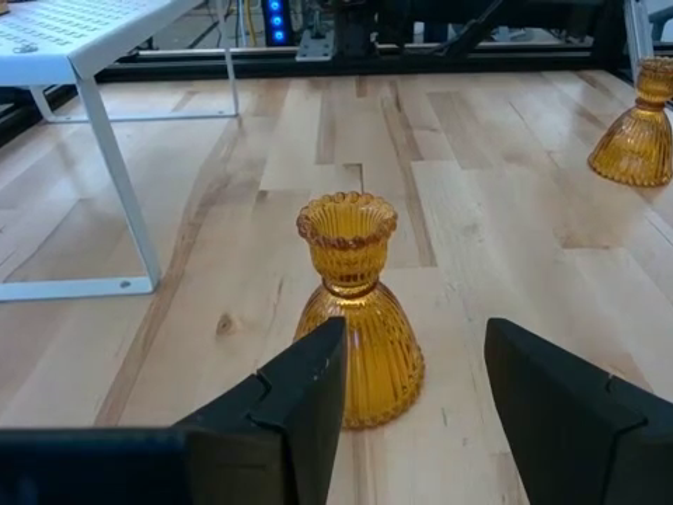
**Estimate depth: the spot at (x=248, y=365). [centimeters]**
Depth: 23.6 centimeters.

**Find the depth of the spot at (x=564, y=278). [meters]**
Around 0.274 meters.

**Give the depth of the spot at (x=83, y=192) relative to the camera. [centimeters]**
Somewhere near 40.3 centimeters.

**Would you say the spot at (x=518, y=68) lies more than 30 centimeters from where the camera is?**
yes

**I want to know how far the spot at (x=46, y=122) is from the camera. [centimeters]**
About 54.3 centimeters from the camera.

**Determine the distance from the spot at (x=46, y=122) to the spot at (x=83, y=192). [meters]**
Estimated: 0.204 meters.

